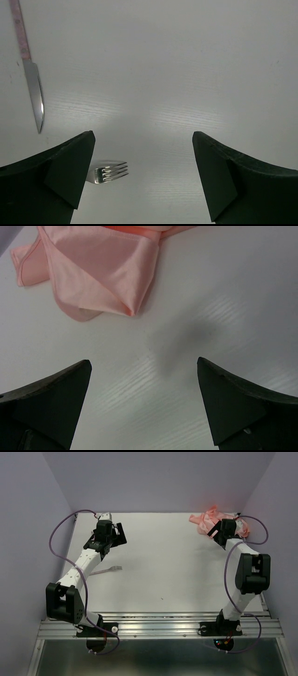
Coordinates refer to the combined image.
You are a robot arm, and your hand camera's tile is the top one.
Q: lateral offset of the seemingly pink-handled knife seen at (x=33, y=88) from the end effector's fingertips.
That's 18.0 centimeters left.
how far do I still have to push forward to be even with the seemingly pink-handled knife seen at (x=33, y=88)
Close to 13.1 centimeters.
